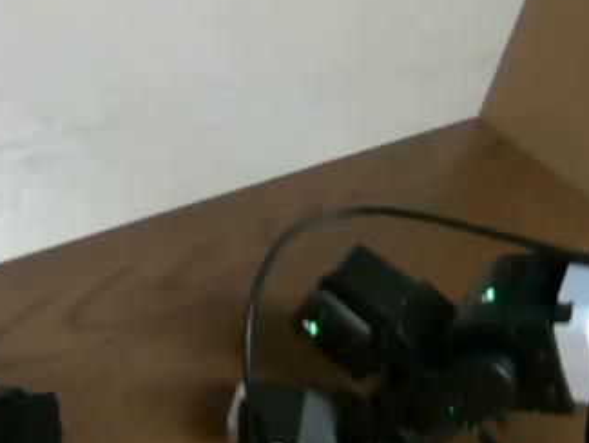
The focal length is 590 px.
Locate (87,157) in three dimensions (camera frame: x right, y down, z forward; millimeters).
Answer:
(-210, -66, 610)

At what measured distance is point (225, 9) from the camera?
59.8 cm

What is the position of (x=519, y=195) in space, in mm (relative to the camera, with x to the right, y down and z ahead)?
(356, -42, 915)

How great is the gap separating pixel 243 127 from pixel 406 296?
1.397ft

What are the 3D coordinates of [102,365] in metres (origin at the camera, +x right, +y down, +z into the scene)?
(-0.178, 0.133, 0.558)

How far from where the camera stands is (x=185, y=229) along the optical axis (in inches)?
28.14

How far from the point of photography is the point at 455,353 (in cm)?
30.5

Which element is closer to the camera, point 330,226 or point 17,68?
point 17,68

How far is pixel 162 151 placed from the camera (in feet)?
2.181

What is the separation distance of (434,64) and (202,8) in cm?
43.6

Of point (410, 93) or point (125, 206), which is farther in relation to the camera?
point (410, 93)

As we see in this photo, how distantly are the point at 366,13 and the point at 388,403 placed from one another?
0.528 metres

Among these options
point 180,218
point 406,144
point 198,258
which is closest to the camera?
point 198,258

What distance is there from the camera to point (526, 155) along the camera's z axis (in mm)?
1016

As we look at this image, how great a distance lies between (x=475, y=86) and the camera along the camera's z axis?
1012mm

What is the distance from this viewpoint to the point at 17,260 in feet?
2.072

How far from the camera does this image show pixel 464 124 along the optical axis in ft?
3.477

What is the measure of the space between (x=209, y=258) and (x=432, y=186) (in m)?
0.377

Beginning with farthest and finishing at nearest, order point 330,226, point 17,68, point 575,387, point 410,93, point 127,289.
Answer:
point 410,93, point 330,226, point 127,289, point 17,68, point 575,387

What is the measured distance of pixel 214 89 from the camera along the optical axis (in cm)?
65.6

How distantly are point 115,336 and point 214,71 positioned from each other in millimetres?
292

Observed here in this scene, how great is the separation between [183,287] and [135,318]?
0.213 ft

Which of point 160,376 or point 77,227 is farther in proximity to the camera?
point 77,227
